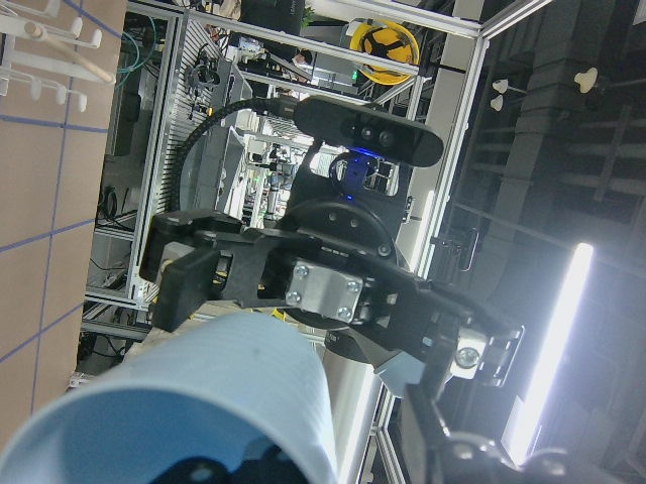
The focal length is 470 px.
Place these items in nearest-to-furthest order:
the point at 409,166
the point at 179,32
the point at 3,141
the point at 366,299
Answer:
the point at 366,299 < the point at 409,166 < the point at 3,141 < the point at 179,32

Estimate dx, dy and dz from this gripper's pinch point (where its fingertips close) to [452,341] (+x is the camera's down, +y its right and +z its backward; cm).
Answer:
(-2.0, 3.7, -2.1)

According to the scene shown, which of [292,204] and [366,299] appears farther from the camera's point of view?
[292,204]

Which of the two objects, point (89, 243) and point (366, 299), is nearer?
point (366, 299)

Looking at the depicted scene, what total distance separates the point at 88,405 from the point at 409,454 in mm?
94

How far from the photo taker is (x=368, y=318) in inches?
8.67

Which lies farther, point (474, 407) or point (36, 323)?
point (36, 323)

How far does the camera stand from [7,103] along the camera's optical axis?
791mm

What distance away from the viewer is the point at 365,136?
27.0 cm

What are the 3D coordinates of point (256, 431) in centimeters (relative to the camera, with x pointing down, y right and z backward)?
(5.3, -1.9, -13.2)

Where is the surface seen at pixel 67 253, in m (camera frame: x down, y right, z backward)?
(0.024, -0.634, -1.147)

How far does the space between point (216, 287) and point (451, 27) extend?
1.270m

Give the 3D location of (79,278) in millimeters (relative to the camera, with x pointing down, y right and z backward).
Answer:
(94, -663, -1258)

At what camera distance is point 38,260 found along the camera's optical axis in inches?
40.00

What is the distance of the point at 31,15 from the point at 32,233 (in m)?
0.514

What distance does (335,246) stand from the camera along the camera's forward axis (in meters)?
0.239

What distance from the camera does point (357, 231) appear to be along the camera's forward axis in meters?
0.258

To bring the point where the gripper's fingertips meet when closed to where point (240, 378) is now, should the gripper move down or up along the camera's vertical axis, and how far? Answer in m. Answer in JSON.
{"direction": "up", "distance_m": 0.026}

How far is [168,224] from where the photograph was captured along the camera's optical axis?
0.641 feet

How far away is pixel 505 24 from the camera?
1.155m

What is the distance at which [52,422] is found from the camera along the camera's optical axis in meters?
0.122

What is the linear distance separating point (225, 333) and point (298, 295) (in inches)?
2.90

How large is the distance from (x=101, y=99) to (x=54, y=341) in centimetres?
61.9

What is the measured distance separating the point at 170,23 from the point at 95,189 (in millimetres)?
885

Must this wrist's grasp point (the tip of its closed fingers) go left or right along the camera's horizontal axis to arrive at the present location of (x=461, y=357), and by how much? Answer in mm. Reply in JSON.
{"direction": "right", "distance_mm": 41}

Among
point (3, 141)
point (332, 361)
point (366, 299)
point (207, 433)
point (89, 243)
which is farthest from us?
point (89, 243)

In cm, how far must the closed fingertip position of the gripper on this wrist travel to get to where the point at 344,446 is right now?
39.0
